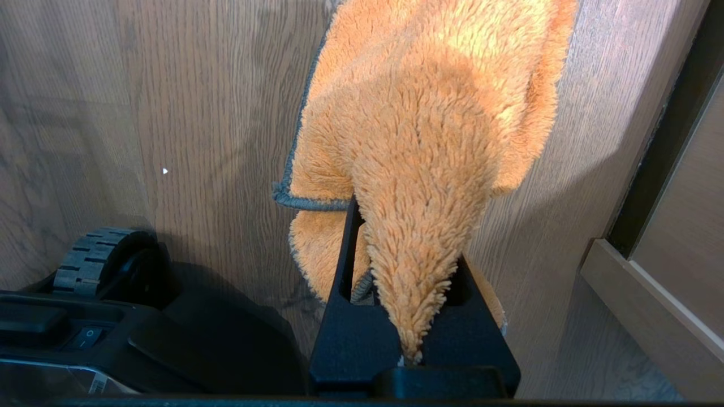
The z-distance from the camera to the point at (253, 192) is 481 mm.
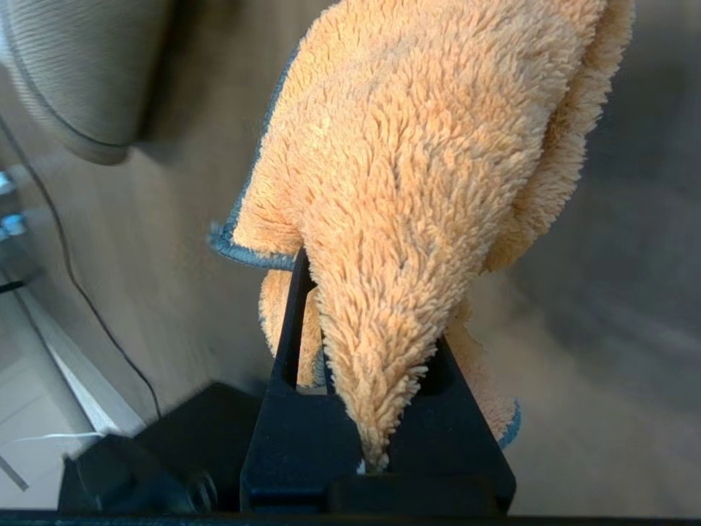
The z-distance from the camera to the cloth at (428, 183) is 82 mm.
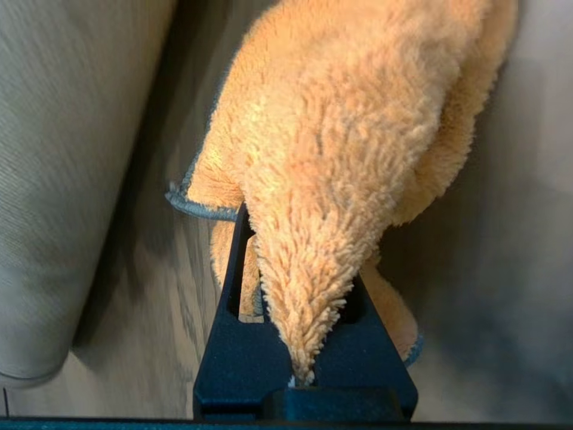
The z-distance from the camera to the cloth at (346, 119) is 85 mm.
